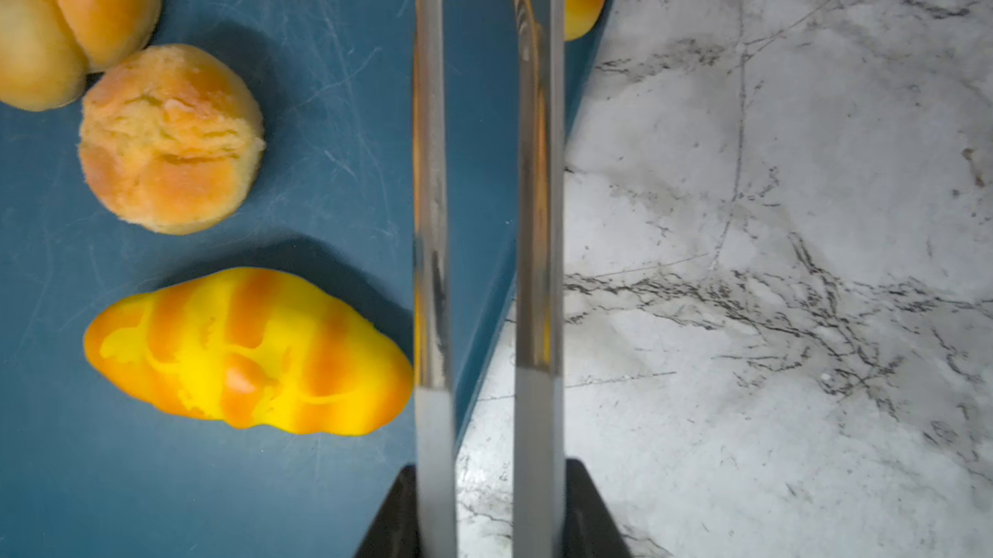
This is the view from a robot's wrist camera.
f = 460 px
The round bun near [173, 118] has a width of 6.6cm.
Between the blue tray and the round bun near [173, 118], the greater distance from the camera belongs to the blue tray.
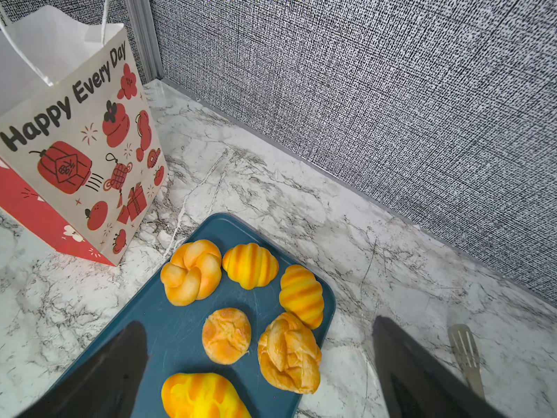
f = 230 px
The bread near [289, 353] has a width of 8.6cm.
